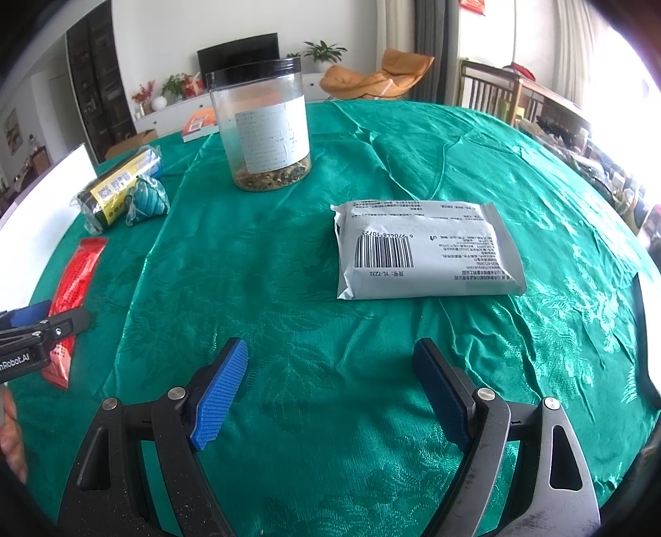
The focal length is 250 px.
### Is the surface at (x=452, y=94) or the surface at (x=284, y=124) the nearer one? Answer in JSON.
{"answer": "surface at (x=284, y=124)"}

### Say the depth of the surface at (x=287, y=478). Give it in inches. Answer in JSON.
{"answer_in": 3.1}

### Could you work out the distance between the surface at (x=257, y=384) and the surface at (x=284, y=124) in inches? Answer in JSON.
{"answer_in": 7.4}

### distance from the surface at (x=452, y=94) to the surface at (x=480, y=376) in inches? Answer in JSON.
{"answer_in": 100.7}

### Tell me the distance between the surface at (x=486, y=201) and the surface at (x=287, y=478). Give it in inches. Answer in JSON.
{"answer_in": 10.1}

